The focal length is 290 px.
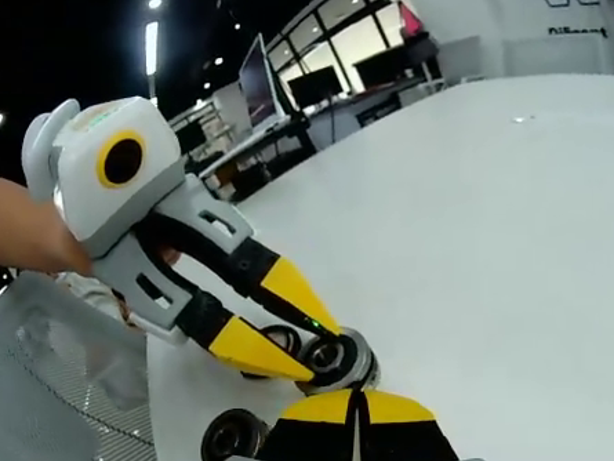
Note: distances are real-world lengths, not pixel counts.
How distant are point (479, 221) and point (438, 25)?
2.435m

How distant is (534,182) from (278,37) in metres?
4.857

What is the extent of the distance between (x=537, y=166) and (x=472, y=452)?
264mm

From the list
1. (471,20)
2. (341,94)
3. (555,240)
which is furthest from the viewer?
(341,94)

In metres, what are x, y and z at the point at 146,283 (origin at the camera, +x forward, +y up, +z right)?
(0.135, -0.026, -0.085)

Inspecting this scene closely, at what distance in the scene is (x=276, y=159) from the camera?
112.49 inches

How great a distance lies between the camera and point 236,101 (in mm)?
4304

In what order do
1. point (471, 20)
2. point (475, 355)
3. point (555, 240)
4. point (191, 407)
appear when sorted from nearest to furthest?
1. point (475, 355)
2. point (555, 240)
3. point (191, 407)
4. point (471, 20)

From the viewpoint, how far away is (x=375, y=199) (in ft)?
1.030

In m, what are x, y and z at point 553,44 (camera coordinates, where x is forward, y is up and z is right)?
(0.607, 0.718, 0.853)

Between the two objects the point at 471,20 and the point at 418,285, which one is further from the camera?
the point at 471,20

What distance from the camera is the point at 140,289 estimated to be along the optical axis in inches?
5.09

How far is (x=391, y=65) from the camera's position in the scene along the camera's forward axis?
8.837 ft

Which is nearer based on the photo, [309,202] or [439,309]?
[439,309]

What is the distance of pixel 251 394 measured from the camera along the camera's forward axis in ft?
0.529

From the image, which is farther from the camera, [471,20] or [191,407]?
[471,20]

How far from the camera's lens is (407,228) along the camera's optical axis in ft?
0.769

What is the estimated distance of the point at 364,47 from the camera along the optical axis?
3.131 metres

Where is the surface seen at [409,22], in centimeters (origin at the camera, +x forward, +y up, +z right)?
(184.3, 173.2, 74.6)

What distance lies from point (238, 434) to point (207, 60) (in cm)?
463.4

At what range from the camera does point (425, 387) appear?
0.113 m

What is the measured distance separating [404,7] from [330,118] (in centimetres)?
120.8

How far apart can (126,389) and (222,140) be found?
4.260 metres
